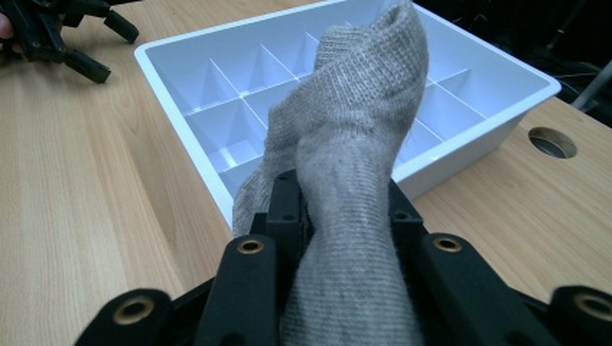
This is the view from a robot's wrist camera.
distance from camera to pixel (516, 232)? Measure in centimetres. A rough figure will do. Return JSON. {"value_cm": 27}
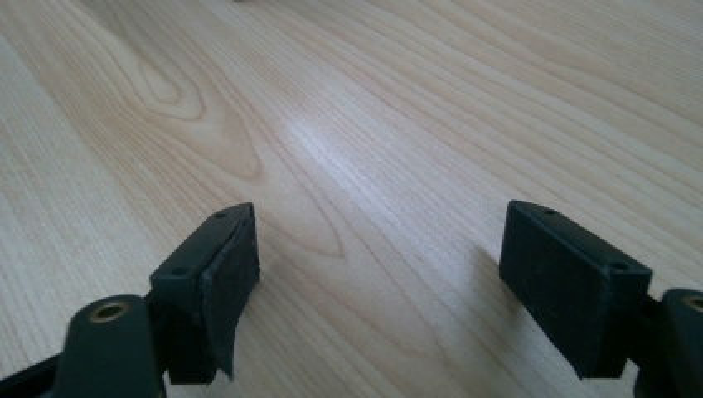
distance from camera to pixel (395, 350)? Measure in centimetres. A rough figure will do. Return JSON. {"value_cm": 10}
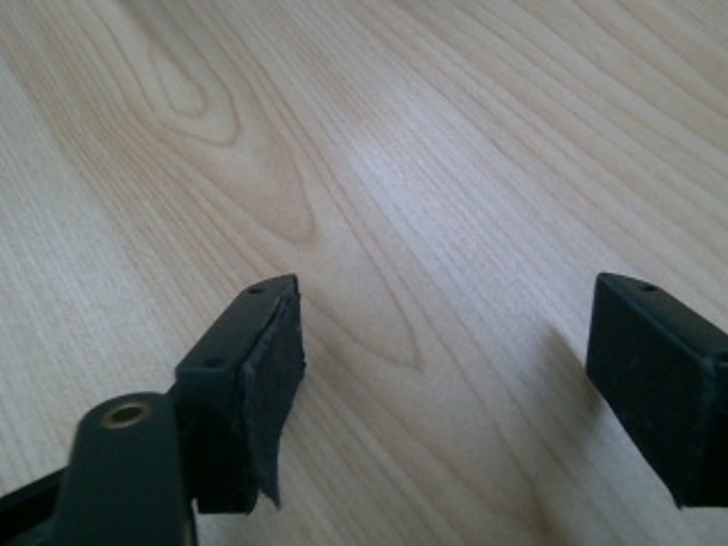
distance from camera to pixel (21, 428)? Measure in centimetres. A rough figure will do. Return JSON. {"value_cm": 11}
